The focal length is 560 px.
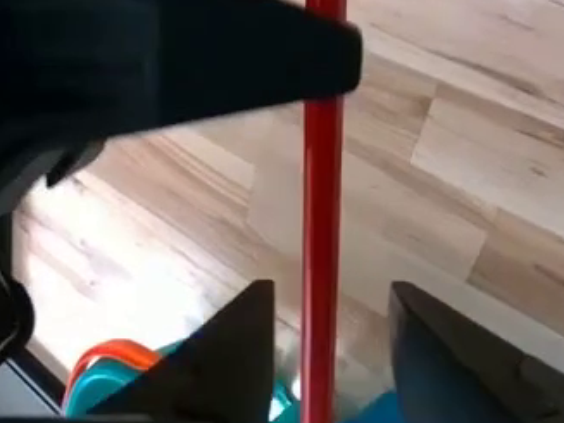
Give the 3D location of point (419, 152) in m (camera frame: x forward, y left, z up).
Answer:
(0.276, -0.068, 0.029)

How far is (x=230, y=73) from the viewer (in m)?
0.080

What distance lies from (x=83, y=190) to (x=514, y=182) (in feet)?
1.106

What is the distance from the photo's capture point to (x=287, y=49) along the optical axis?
0.084 meters

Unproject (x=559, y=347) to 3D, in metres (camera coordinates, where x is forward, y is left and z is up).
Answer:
(0.260, -0.131, -0.064)

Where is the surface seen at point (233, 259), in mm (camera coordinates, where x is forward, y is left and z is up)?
(374, 32, -32)

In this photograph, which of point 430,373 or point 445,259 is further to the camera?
point 445,259

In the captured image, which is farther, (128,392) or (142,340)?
(142,340)

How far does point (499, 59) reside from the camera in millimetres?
242

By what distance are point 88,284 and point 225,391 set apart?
459mm

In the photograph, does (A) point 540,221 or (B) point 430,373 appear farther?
(A) point 540,221

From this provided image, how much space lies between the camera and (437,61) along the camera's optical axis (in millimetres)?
259

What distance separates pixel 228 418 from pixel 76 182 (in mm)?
432

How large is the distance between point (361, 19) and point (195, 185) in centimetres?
16.1

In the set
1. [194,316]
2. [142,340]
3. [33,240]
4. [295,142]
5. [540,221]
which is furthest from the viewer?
[33,240]

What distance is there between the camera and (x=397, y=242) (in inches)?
11.70

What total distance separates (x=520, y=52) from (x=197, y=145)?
0.206 meters

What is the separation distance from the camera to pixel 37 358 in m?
0.589

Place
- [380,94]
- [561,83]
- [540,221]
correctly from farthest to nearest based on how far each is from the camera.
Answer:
[380,94], [540,221], [561,83]

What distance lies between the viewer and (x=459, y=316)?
0.085 metres

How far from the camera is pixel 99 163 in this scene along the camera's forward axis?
43.6 cm

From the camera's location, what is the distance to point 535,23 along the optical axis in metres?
0.230

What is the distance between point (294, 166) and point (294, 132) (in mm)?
20
